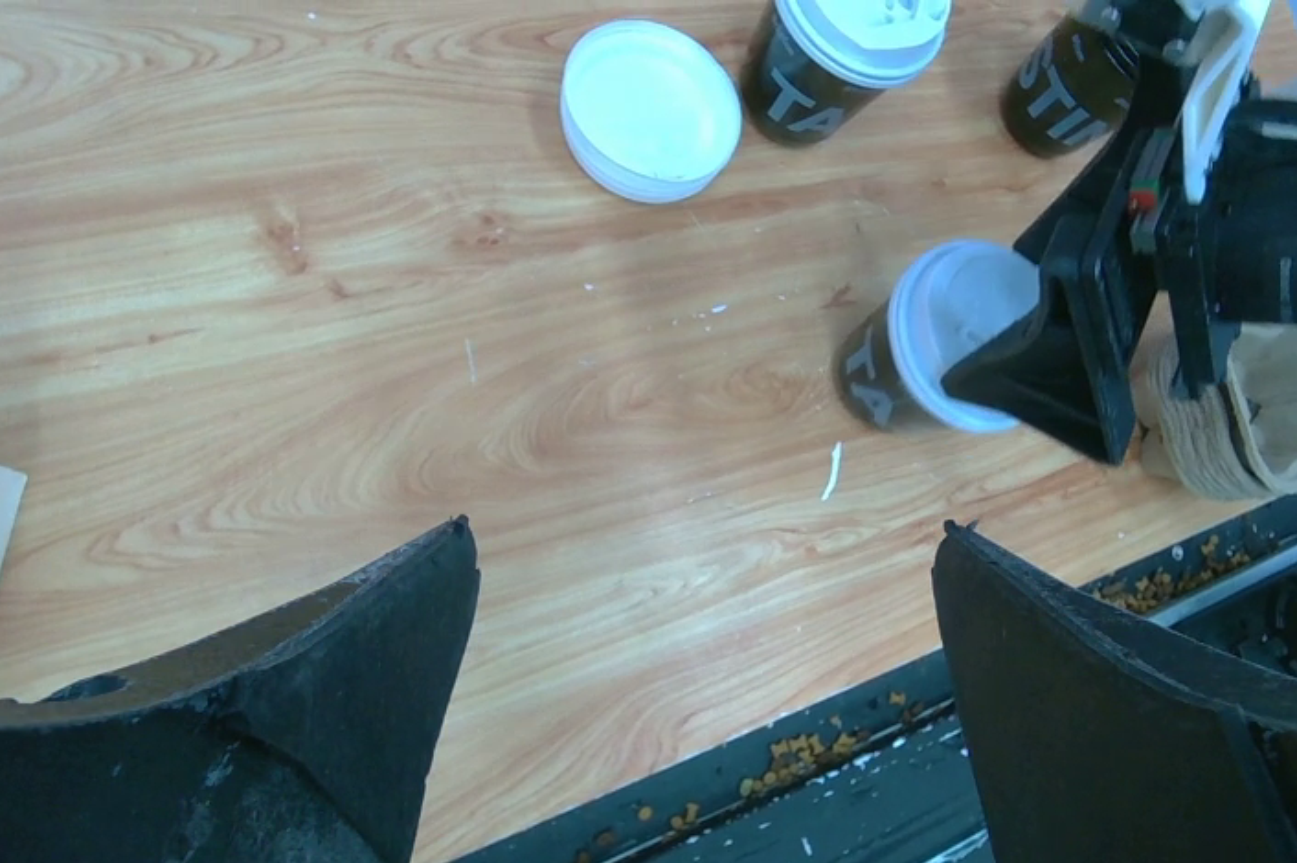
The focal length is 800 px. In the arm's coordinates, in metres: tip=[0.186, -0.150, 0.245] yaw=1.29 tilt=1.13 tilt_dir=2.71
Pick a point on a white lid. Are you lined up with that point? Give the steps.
White lid: at (651, 105)
Spot straight below the gripper: (543, 589)
Error right in the image ≈ 0.036 m
Error up in the image ≈ 0.243 m
Image right, in the arm's axes = (cos(yaw), sin(yaw)) = (cos(1.29), sin(1.29)) = (0.277, 0.961)
Image up, in the arm's axes = (-sin(yaw), cos(yaw)) = (-0.961, 0.277)
Move = error right × image right + error up × image up = 0.036 × (0.277, 0.961) + 0.243 × (-0.961, 0.277) = (-0.224, 0.102) m
New position = tip + move = (0.186, -0.150) + (-0.224, 0.102) = (-0.038, -0.048) m
Length of the move = √((-0.224)² + 0.102²) = 0.246 m
Lined up (within 0.02 m)? 0.246 ≥ 0.02, so no
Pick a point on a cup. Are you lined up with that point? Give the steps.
Cup: at (831, 54)
Spot straight below the gripper: (543, 589)
Error right in the image ≈ 0.103 m
Error up in the image ≈ 0.241 m
Image right, in the arm's axes = (cos(yaw), sin(yaw)) = (cos(1.29), sin(1.29)) = (0.277, 0.961)
Image up, in the arm's axes = (-sin(yaw), cos(yaw)) = (-0.961, 0.277)
Move = error right × image right + error up × image up = 0.103 × (0.277, 0.961) + 0.241 × (-0.961, 0.277) = (-0.203, 0.166) m
New position = tip + move = (0.186, -0.150) + (-0.203, 0.166) = (-0.017, 0.016) m
Length of the move = √((-0.203)² + 0.166²) = 0.262 m
Lined up (within 0.02 m)? 0.262 ≥ 0.02, so no
